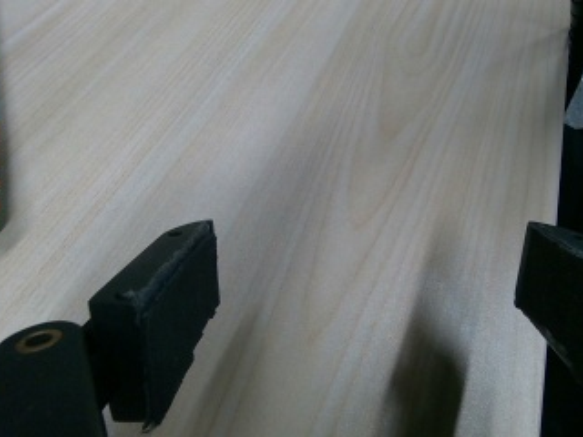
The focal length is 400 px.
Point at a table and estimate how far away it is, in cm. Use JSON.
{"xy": [385, 117], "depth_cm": 16.4}
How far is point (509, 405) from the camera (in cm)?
11.5
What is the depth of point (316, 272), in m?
0.128
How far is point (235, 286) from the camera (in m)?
0.123
